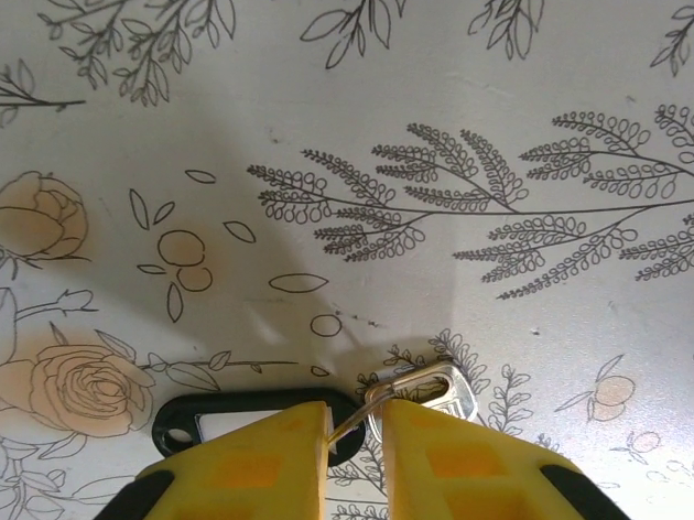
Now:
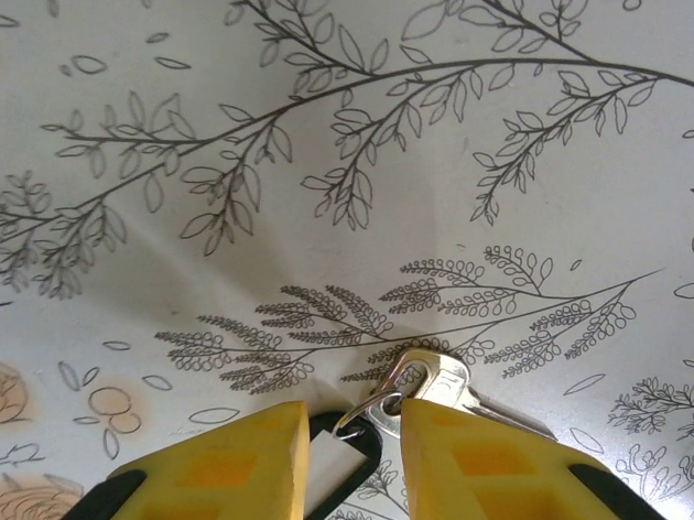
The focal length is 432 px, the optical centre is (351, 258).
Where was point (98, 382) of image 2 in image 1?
[171, 222]
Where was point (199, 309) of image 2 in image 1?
[306, 140]
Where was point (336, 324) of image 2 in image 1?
[463, 183]
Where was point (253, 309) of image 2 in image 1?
[370, 148]
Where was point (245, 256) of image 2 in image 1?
[373, 75]
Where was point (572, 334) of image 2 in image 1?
out of view
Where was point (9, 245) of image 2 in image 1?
[91, 20]
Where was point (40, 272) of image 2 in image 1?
[124, 64]
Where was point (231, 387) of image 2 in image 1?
[325, 248]
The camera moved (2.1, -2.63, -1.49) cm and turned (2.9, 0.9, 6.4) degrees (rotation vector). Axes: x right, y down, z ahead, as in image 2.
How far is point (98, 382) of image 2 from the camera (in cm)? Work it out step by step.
Same point in image 1: (171, 222)
Lens distortion: small
With the camera's turn undone = (171, 222) rotated by (-2.9, -0.9, -6.4) degrees = (162, 264)
Parallax in y = 264 − 382 = -118 px
Pixels from centre = 264 − 258 = 6 px
Depth = (focal length × move down − pixels from centre × move ahead) ÷ parallax = (432 × (-2.63) − 6 × (-1.49)) ÷ (-118) = (-1136.16 − (-8.94)) ÷ (-118) = -1127.22 ÷ (-118) = 9.6 cm
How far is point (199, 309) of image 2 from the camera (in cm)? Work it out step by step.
Same point in image 1: (306, 140)
Lens distortion: small
With the camera's turn undone = (306, 140) rotated by (-2.9, -0.9, -6.4) degrees = (288, 169)
Parallax in y = 169 − 309 = -140 px
Pixels from centre = 169 − 258 = -89 px
Depth = (focal length × move down − pixels from centre × move ahead) ÷ parallax = (432 × (-2.63) − (-89) × (-1.49)) ÷ (-140) = (-1136.16 − 132.61) ÷ (-140) = -1268.77 ÷ (-140) = 9.1 cm
